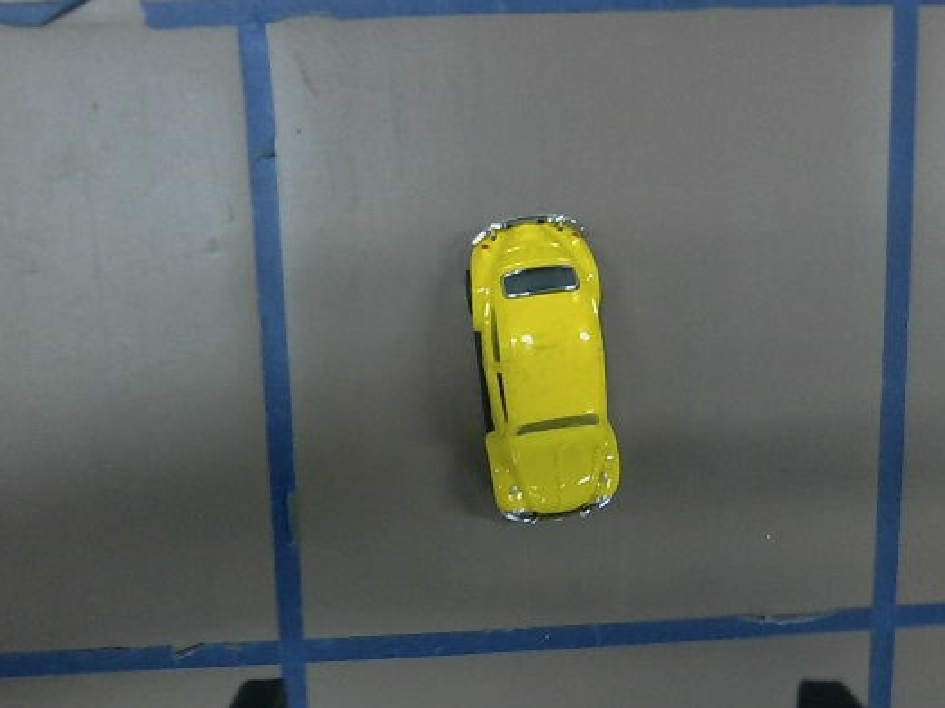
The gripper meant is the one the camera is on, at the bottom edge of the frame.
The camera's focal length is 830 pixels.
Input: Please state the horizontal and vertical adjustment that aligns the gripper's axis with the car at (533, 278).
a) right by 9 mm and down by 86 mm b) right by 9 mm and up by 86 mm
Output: b
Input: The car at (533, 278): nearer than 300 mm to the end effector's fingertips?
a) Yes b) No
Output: a
